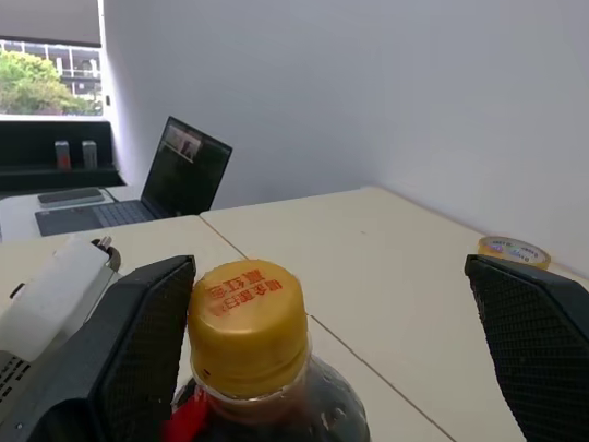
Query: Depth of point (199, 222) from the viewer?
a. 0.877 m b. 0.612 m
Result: b
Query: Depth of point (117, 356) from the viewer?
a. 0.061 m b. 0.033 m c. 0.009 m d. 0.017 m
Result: a
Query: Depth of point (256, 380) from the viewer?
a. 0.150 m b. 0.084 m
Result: b
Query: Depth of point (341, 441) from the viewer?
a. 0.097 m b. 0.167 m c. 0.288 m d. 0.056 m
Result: a
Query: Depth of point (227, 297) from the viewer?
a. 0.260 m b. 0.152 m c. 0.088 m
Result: c
